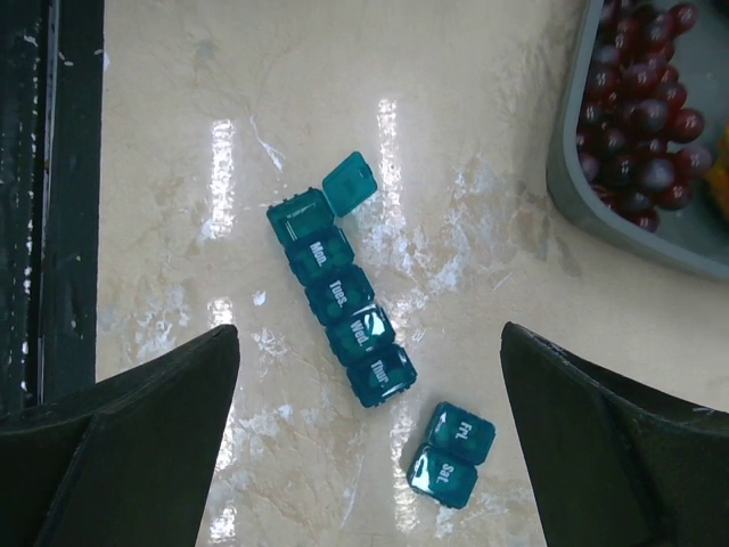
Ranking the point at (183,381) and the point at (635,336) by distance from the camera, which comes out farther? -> I think the point at (635,336).
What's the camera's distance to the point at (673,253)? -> Looks like 26.5 cm.
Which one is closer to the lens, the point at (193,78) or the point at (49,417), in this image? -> The point at (49,417) is nearer.
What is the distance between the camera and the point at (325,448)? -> 29.7 cm, roughly.
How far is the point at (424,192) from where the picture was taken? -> About 32.3 cm from the camera.
